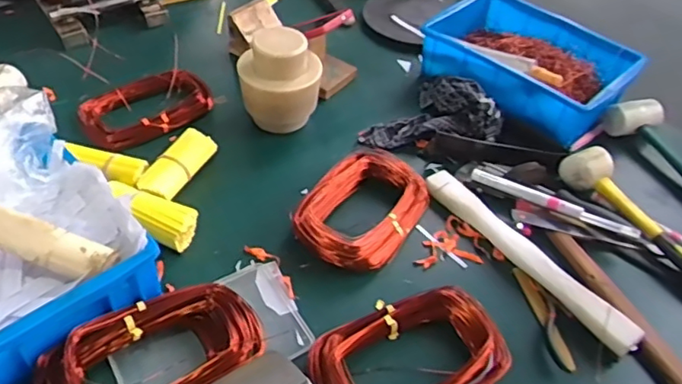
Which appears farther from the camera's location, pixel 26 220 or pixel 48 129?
pixel 48 129

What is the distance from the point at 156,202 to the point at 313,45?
0.413 metres

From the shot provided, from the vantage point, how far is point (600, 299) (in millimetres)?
627

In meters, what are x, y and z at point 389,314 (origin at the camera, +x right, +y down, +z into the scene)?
(0.051, 0.128, 0.601)

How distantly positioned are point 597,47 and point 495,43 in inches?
6.36

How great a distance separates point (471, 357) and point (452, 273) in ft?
0.372

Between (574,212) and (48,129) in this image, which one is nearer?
(48,129)

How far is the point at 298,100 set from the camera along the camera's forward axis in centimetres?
78.5

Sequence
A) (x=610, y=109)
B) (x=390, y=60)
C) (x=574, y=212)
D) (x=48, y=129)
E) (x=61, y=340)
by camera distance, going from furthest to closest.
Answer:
(x=390, y=60), (x=610, y=109), (x=574, y=212), (x=48, y=129), (x=61, y=340)

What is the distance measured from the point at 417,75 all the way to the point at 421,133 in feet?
0.532

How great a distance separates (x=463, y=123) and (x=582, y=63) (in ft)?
0.772

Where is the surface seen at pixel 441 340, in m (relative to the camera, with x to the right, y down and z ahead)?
(0.106, 0.156, 0.607)

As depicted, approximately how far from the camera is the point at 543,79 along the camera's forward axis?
0.850 meters

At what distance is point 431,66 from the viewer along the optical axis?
3.128ft

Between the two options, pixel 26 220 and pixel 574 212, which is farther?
pixel 574 212

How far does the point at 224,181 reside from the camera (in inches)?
29.58

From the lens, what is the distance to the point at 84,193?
1.967 ft

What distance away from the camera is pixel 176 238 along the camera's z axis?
63.9cm

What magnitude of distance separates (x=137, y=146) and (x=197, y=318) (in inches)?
12.97

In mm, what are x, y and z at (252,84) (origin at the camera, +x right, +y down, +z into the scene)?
(-118, -143, 765)

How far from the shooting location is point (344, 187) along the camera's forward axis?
73.8 cm

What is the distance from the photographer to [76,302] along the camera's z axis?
0.530 meters

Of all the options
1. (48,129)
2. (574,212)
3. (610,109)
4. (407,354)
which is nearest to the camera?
(407,354)
